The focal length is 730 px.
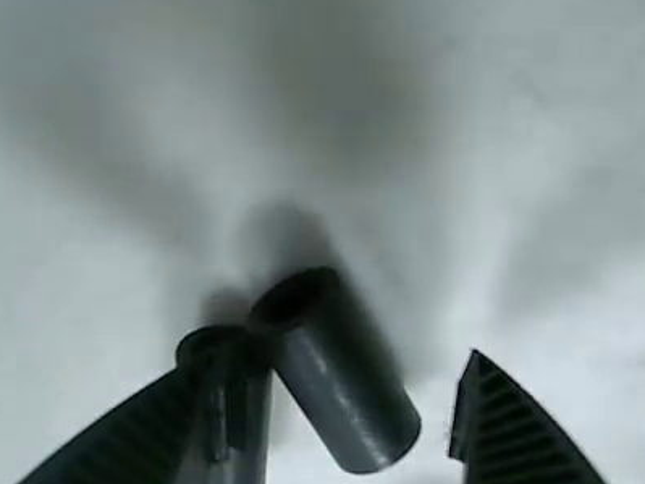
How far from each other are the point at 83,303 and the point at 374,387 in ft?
0.183

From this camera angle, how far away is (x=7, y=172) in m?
0.122

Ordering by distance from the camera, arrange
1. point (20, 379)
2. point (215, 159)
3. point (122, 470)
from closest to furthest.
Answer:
point (122, 470) < point (215, 159) < point (20, 379)

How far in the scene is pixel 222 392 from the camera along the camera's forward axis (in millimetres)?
119

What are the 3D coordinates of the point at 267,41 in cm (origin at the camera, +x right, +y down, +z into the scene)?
(-0.8, -3.0, 10.9)

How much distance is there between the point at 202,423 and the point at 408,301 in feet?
0.135

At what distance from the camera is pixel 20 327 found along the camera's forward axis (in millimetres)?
137

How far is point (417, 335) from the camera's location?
0.131 meters

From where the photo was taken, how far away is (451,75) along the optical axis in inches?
4.31

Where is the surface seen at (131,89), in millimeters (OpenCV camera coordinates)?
(-30, -24, 113)

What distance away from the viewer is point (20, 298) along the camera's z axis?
5.28 inches

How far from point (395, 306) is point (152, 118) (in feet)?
0.171

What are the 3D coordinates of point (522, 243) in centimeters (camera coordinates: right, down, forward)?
(3.3, 0.0, 12.2)

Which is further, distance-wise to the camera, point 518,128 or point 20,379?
point 20,379

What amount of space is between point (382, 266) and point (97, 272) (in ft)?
0.168

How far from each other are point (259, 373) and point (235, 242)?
24 millimetres

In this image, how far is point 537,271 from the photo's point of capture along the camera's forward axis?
0.124 meters

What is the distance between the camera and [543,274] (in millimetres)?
124

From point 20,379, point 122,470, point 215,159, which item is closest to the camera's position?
point 122,470

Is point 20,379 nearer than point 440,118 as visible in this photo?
No

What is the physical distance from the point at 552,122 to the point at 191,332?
72 millimetres

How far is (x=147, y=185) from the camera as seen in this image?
121 mm

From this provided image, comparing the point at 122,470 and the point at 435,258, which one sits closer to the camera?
the point at 122,470
